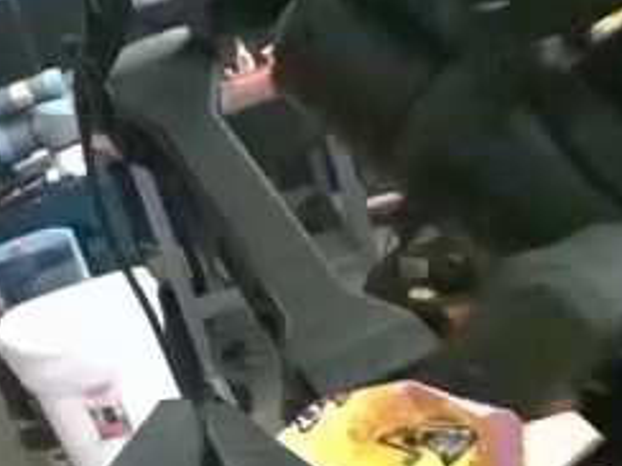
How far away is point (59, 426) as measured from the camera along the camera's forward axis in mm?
2123

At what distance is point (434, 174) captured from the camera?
229 mm

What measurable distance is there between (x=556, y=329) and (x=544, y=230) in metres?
0.071

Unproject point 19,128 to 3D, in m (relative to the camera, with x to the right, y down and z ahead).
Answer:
(-0.843, -0.307, 2.309)

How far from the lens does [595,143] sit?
210mm

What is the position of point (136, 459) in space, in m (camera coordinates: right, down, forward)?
(-0.018, 0.023, 0.081)

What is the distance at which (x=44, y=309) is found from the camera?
2.113 metres

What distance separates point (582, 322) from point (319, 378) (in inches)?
9.27

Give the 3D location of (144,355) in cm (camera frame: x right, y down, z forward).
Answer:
(-42.6, 31.3, 206.8)

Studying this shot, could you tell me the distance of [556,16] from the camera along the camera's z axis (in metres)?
0.210

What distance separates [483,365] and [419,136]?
0.282ft

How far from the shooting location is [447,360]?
6.38 inches

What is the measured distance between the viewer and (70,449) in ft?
7.095

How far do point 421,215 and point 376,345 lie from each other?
0.496ft

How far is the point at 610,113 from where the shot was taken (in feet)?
0.697

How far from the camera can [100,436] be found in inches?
82.61

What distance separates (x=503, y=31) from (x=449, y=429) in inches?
4.18
